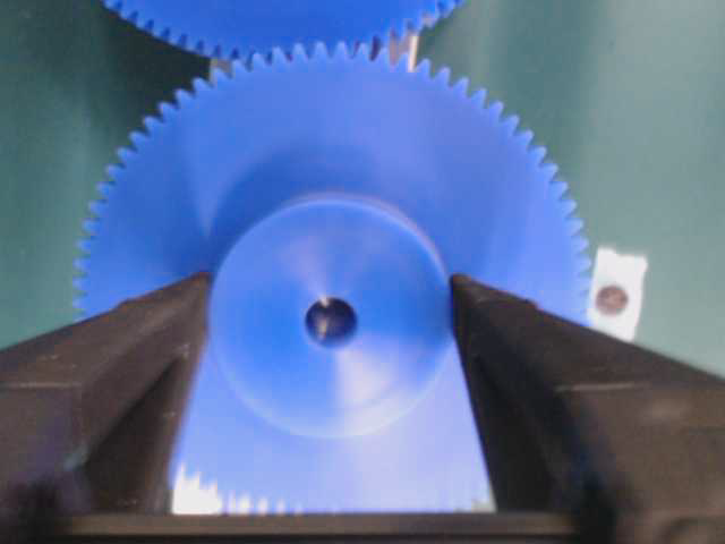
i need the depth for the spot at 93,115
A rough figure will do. That's 23 centimetres.
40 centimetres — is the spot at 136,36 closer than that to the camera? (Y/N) Y
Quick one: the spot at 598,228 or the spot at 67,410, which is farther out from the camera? That would be the spot at 598,228.
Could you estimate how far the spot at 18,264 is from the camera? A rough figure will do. 25 centimetres from the camera.
